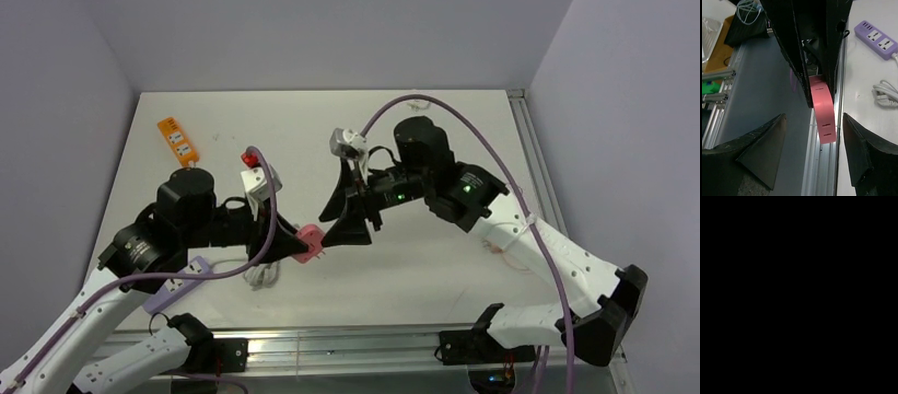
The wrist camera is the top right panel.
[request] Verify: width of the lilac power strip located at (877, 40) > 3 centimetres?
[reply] yep
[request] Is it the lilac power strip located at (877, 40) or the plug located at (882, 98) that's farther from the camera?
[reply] the lilac power strip
